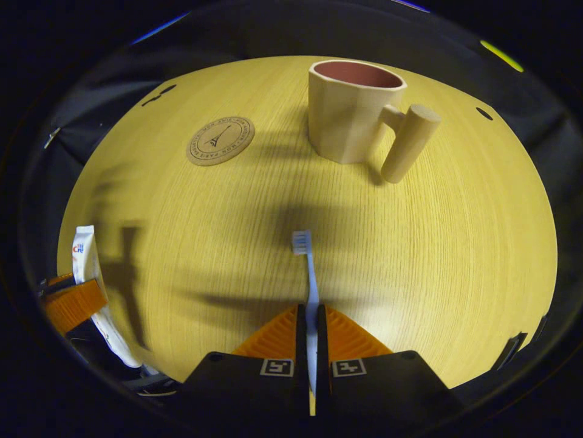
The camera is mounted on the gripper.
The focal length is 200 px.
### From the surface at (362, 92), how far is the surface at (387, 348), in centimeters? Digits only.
17.4

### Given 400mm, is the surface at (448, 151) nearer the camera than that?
yes

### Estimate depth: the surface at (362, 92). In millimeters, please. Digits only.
97

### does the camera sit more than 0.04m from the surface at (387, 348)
yes

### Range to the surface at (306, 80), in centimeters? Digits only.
24.9

